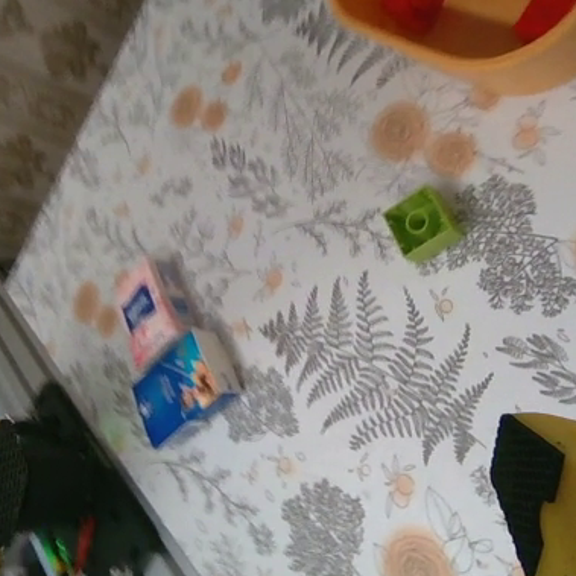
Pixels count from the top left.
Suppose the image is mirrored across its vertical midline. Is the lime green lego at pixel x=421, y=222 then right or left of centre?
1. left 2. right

1.

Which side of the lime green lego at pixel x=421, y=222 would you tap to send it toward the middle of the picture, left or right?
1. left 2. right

2.

